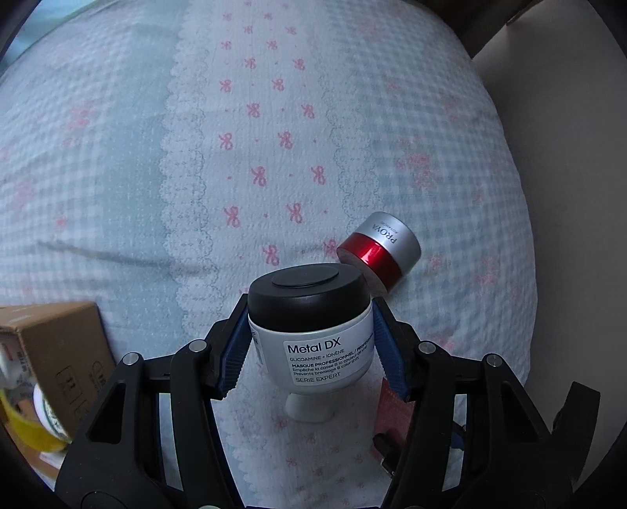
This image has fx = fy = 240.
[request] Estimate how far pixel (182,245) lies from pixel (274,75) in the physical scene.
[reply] About 6.5 inches
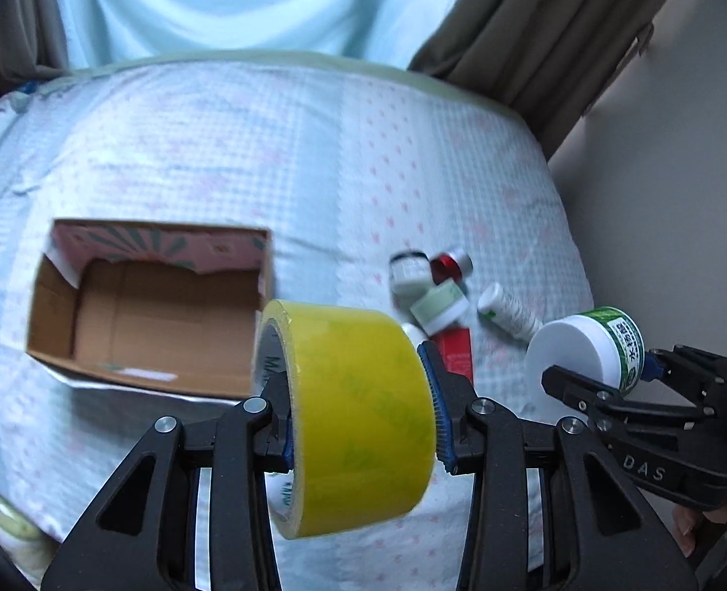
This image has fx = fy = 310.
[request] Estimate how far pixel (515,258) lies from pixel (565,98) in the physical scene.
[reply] About 21.8 inches
